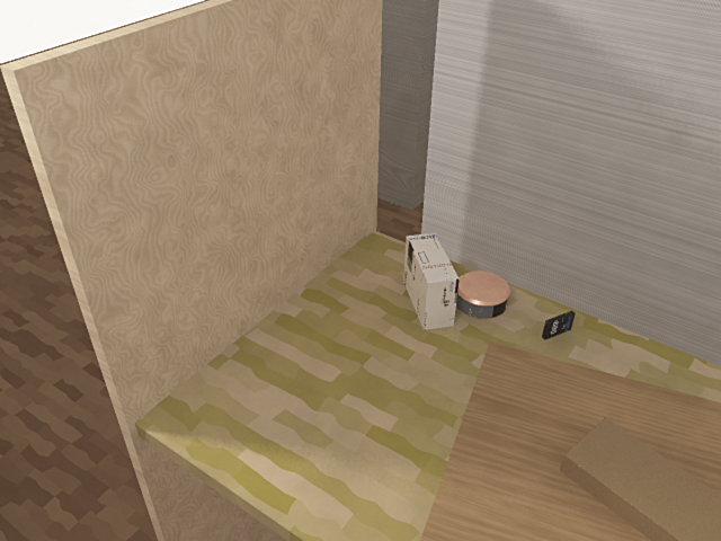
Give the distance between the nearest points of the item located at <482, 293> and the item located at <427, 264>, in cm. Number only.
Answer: 1.7
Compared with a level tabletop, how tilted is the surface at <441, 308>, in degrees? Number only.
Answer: 90
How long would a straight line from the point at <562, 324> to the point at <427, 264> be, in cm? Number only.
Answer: 22.0
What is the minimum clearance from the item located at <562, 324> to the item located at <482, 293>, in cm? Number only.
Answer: 7.0
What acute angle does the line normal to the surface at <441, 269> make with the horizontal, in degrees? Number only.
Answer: 90
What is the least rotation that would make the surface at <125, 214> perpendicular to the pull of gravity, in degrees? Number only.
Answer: 90
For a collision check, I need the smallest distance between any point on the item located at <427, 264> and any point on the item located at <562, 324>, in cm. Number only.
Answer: 13.2
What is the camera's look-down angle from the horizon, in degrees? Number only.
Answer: 37
